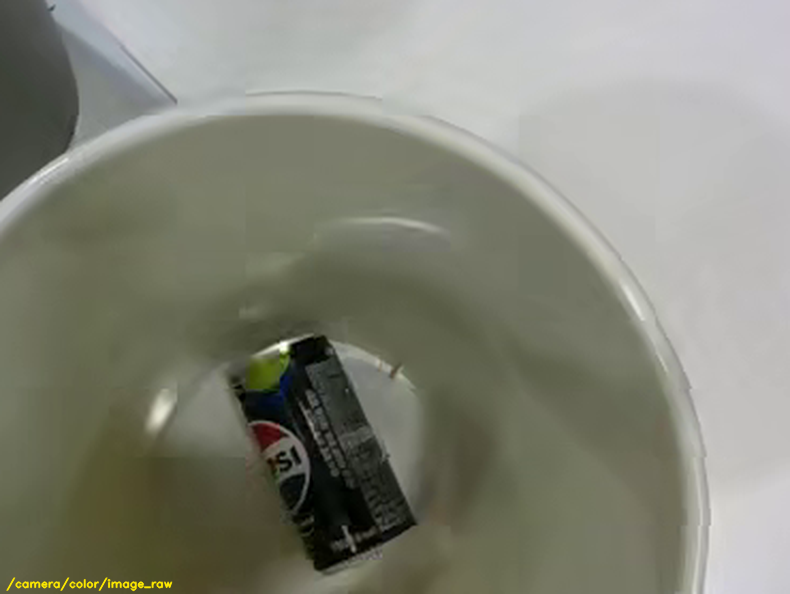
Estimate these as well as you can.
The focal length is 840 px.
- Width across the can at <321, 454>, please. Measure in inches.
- 2.0 inches
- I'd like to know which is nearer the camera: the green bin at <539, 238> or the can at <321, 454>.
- The green bin
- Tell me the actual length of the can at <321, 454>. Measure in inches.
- 4.1 inches
